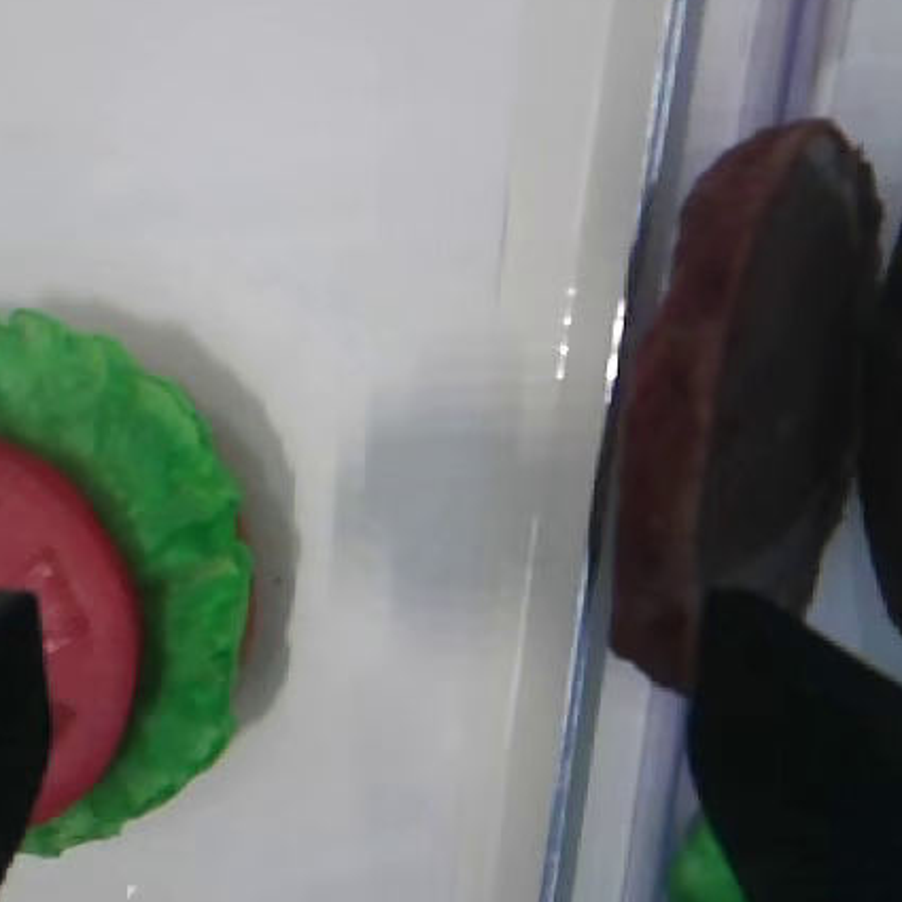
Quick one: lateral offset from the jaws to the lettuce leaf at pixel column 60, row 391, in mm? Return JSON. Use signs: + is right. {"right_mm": -62}
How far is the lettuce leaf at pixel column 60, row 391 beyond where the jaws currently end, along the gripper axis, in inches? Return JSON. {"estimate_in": 3.7}
